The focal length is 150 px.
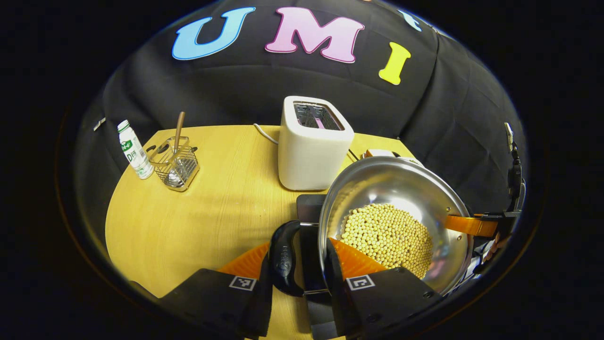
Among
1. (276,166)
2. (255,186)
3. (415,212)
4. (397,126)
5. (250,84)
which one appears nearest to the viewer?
(415,212)

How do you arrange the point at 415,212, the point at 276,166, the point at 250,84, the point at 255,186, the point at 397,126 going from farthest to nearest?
the point at 397,126 → the point at 250,84 → the point at 276,166 → the point at 255,186 → the point at 415,212

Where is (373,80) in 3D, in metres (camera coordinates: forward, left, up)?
(0.506, -0.330, 0.475)

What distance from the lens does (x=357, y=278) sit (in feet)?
0.204

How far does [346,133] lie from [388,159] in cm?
8.8

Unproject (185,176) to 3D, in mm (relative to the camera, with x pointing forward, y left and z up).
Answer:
(272, 263, -9)

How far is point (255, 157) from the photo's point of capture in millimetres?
394

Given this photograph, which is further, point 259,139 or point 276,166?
point 259,139

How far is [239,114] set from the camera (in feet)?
1.811

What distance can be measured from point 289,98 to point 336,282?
39.0 cm

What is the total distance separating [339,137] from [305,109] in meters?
0.150

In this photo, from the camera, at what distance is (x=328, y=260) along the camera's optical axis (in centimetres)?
10.0

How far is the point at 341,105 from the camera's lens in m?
0.609

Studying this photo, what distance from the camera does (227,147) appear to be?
408mm

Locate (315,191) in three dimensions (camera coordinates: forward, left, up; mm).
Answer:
(345, -35, -48)

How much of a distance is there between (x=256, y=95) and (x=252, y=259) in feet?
1.957

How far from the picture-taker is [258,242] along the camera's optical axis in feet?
0.762

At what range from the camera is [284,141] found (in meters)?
0.258

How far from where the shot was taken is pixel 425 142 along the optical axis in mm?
694

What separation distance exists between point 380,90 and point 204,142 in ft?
2.567

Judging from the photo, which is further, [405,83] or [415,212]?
[405,83]

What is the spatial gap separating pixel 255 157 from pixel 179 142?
217 mm
